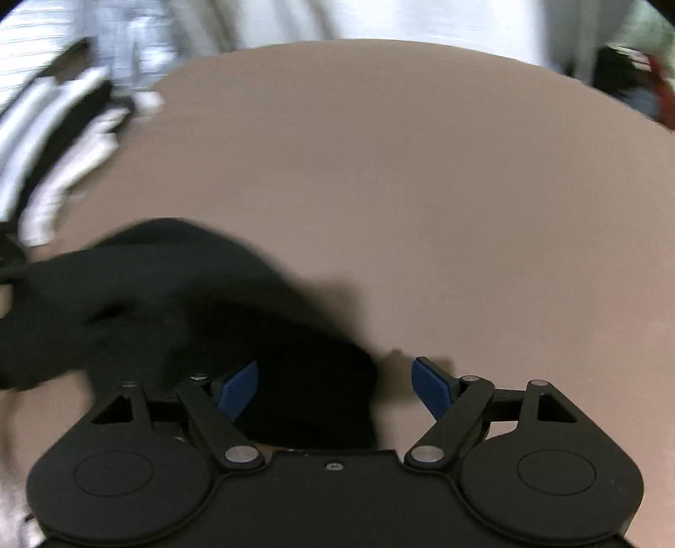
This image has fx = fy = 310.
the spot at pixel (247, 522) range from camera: 1.5 in.
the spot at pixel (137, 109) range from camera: 17.6 in.
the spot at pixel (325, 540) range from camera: 1.4 in.
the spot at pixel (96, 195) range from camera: 17.0 in.
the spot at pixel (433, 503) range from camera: 1.7 in.
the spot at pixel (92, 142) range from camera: 15.5 in.
